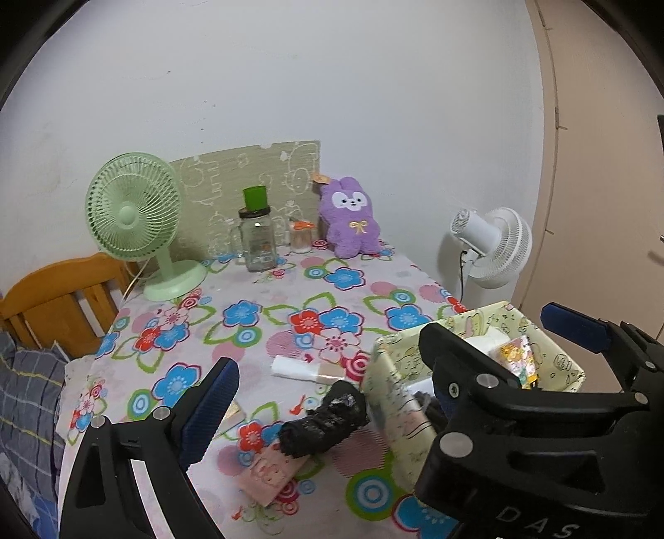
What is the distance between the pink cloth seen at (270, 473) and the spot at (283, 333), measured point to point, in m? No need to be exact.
Around 0.23 m.
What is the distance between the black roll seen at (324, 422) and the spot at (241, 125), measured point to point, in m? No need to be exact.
Around 0.65 m.
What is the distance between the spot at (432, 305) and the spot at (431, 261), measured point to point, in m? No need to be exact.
Around 0.53 m.
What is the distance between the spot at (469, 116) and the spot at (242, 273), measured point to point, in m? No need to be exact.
Around 0.90 m.
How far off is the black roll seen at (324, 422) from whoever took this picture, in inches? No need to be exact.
Estimated at 9 in.
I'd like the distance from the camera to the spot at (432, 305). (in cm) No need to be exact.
It's about 45 cm away.
